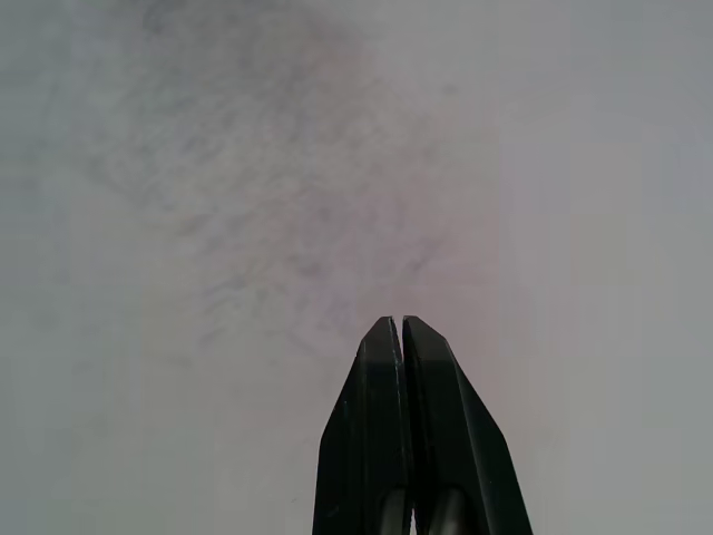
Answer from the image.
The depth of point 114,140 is 6 inches.
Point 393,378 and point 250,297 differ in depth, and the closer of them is point 393,378.
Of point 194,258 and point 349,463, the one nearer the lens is point 349,463.
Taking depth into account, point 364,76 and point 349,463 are 6 inches apart.
